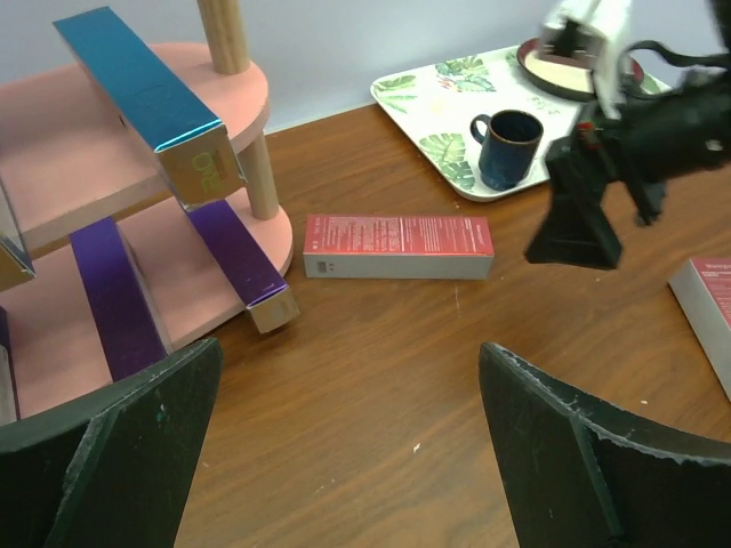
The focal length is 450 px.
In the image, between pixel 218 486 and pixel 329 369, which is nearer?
pixel 218 486

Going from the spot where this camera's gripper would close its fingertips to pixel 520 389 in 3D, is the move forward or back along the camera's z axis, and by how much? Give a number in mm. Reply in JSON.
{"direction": "back", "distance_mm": 40}

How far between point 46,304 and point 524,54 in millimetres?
771

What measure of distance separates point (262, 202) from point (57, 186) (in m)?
0.214

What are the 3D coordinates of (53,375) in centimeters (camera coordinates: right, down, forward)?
(-27.3, 8.3, 37.5)

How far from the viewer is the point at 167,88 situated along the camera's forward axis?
25.9 centimetres

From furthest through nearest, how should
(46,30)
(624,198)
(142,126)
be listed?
(624,198) → (46,30) → (142,126)

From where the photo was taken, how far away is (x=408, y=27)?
0.673 m

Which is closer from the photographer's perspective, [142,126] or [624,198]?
[142,126]

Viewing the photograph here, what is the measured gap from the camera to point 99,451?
0.264 feet

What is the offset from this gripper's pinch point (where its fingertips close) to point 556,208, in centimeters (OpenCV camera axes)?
(13.9, -7.4, 16.6)

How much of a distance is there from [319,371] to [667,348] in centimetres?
34.1

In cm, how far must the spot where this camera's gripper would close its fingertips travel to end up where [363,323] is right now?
29.9

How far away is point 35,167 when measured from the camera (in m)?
0.286

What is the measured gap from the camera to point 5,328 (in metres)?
0.396

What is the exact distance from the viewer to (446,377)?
412 millimetres

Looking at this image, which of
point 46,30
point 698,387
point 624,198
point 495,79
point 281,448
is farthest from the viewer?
point 495,79

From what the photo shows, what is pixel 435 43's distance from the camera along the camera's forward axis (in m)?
0.717

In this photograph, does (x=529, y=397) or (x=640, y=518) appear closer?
(x=640, y=518)

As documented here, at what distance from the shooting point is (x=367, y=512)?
0.342m

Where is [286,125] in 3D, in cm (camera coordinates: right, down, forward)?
(-12.8, -22.6, 65.5)

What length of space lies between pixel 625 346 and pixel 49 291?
0.565 meters

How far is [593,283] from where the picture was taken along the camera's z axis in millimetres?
481

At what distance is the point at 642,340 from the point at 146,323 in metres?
0.457

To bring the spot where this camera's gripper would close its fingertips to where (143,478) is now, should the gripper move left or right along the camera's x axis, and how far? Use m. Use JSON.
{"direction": "left", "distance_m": 0.042}

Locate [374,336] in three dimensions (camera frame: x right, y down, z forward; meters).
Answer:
(0.001, 0.057, 0.437)

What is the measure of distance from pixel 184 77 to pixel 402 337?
29.7 centimetres
